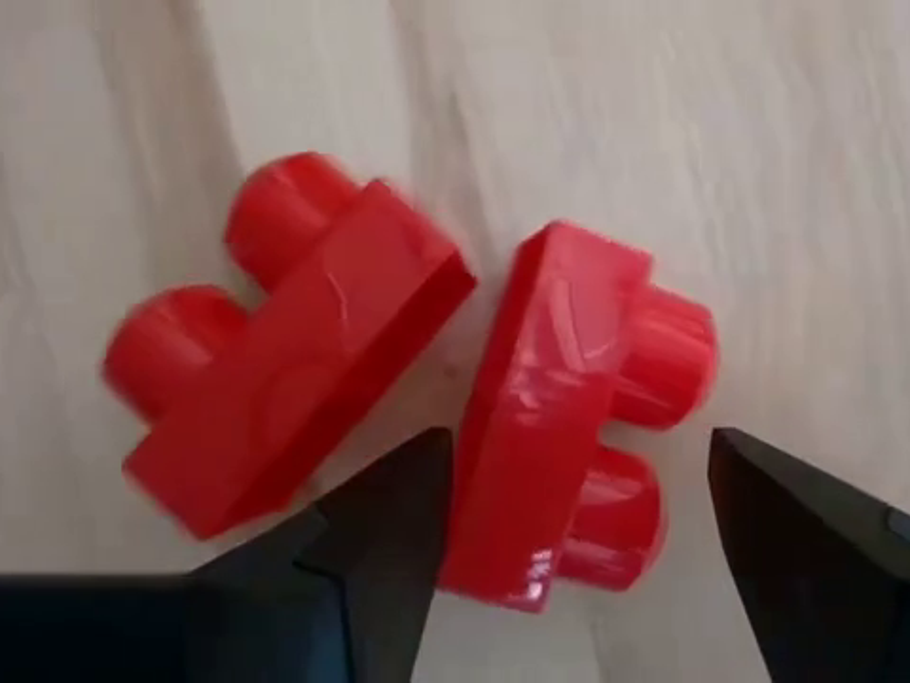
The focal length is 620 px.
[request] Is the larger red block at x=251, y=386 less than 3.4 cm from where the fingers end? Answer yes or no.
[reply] No
